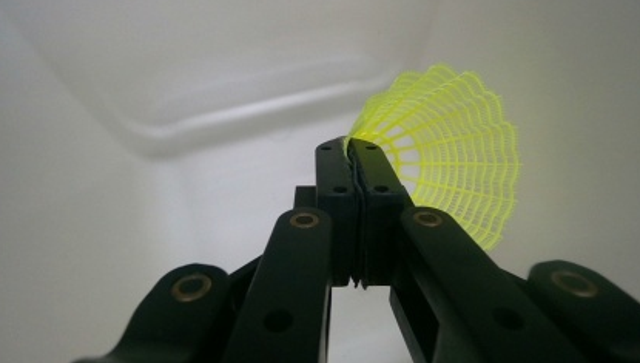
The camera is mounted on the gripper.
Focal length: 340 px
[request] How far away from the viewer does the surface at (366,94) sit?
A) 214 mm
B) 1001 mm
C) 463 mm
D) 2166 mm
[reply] A
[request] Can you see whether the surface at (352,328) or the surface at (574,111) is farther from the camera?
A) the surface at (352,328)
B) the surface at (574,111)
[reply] B
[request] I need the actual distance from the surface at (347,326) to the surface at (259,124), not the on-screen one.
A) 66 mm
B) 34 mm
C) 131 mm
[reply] C
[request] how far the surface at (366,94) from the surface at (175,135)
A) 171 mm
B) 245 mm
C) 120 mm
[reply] C
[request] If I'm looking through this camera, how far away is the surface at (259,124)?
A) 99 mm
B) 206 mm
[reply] B
